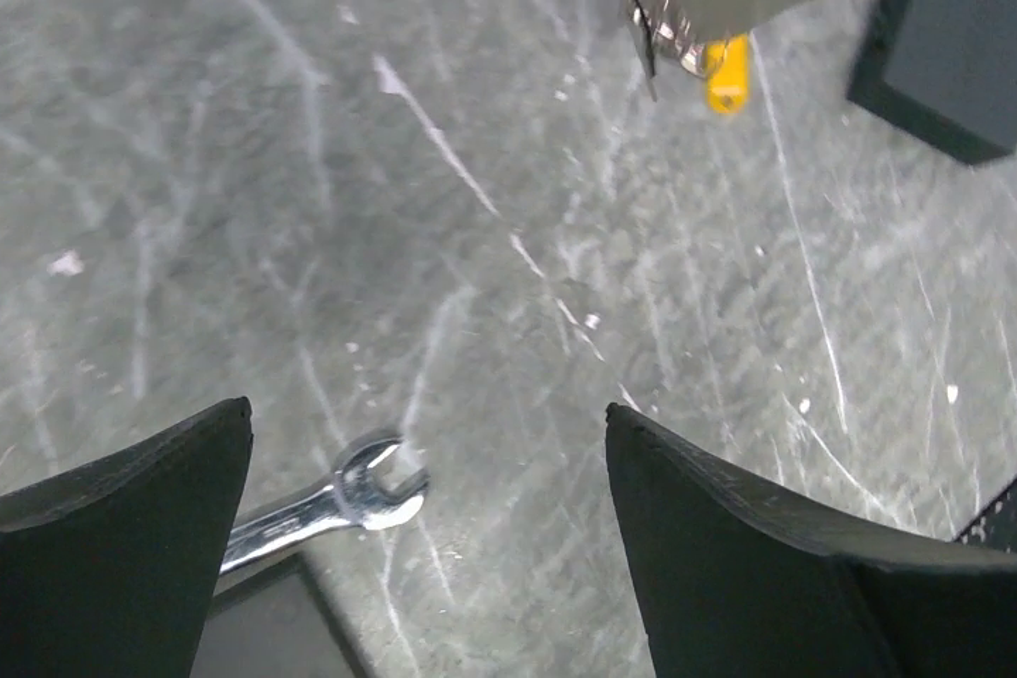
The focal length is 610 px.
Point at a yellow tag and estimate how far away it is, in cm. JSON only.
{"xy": [725, 52], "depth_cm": 33.8}
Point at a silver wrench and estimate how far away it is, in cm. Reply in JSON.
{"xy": [346, 500], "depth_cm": 29.5}
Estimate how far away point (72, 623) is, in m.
0.08
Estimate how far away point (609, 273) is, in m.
0.33
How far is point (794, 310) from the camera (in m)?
0.35
